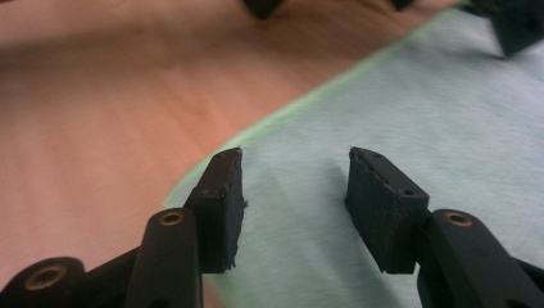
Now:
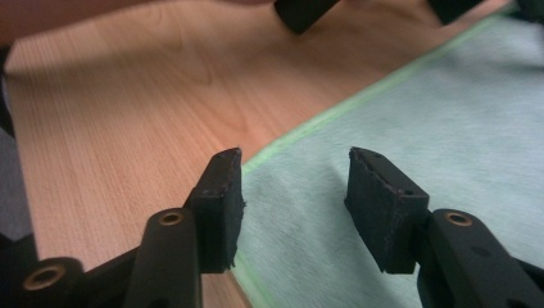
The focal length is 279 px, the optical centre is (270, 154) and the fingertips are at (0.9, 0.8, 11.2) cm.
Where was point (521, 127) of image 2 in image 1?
[477, 115]
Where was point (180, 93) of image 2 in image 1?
[139, 75]
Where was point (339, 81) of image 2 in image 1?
[302, 68]
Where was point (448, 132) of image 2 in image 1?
[411, 121]
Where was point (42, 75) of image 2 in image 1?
out of view
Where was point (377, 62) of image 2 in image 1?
[341, 50]
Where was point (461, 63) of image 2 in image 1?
[424, 53]
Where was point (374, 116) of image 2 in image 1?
[341, 107]
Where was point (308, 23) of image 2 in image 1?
[271, 7]
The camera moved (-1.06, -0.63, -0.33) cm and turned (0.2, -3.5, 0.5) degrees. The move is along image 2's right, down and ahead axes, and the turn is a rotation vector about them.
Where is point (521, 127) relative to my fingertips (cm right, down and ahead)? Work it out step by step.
Match in image 1: (477, 115)
Lens distortion: small
Without the rotation = (477, 115) rotated by (-0.2, 3.5, -0.5) degrees = (504, 112)
Parallax in x = 504 - 521 = -17 px
Pixels from centre = 504 - 270 = 234 px
Depth = (focal length · move right - pixels from centre · move ahead) / parallax = (279 · (-1.06) - 234 · (-0.33)) / (-17) = (-295.74 - (-77.22)) / (-17) = -218.52 / (-17) = 12.9 cm
Right of the camera = (x - centre x) · depth / focal length = (521 - 270) · 12.9 / 279 = 11.6 cm
Down from the camera = (y - centre y) · depth / focal length = (127 - 154) · 12.9 / 279 = -1.2 cm
From the fingertips = (right, down, depth) - fingertips = (11.6, -1.2, 12.9) - (0.9, 0.8, 11.2) = (10.7, -2.0, 1.7) cm
Between the fingers? no
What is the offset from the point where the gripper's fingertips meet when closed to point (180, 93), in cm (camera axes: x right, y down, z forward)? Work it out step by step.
Match in image 1: (139, 75)
Lens distortion: small
Without the rotation = (139, 75) rotated by (-0.2, 3.5, -0.5) degrees = (159, 79)
Parallax in x = 159 - 180 = -21 px
Pixels from centre = 159 - 270 = -111 px
Depth = (focal length · move right - pixels from centre · move ahead) / parallax = (279 · (-1.06) - (-111) · (-0.33)) / (-21) = (-295.74 - 36.63) / (-21) = -332.37 / (-21) = 15.8 cm
Right of the camera = (x - centre x) · depth / focal length = (180 - 270) · 15.8 / 279 = -5.1 cm
Down from the camera = (y - centre y) · depth / focal length = (93 - 154) · 15.8 / 279 = -3.5 cm
From the fingertips = (right, down, depth) - fingertips = (-5.1, -3.5, 15.8) - (0.9, 0.8, 11.2) = (-6.0, -4.3, 4.6) cm
Between the fingers? no
